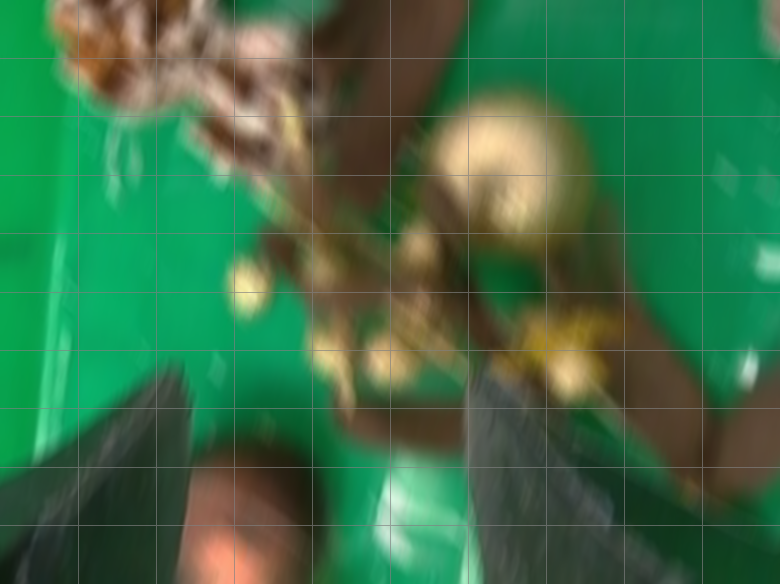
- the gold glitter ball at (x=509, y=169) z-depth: 205mm
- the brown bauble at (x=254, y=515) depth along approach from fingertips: 19mm
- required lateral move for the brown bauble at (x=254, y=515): Left
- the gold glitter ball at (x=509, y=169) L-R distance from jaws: Right by 40mm
